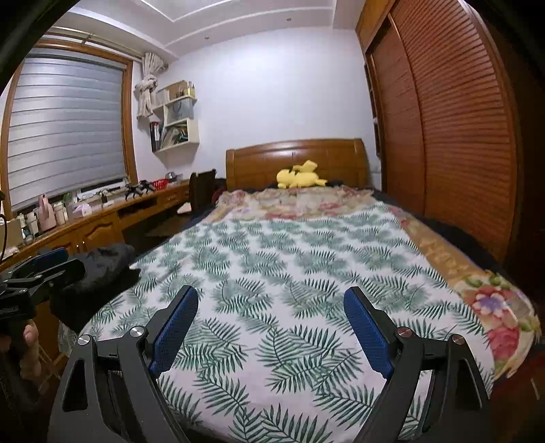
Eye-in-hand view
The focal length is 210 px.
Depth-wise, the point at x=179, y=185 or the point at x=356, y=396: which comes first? the point at x=356, y=396
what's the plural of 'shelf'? shelves
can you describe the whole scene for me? it's a bedroom with a big bed covered in a white sheet with a green leaf print, and a yellow plush toy sits near the wooden headboard. on the left there's a window with blinds above a long wooden counter with bottles and other bits on it. a tall wooden wardrobe with slatted doors stands on the right.
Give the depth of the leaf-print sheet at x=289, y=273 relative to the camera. 0.65 m
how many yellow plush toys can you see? just one
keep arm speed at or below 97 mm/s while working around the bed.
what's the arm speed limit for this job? the arm speed limit is 97 mm/s.
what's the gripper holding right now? nothing, it's empty
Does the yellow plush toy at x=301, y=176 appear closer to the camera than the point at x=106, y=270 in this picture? no
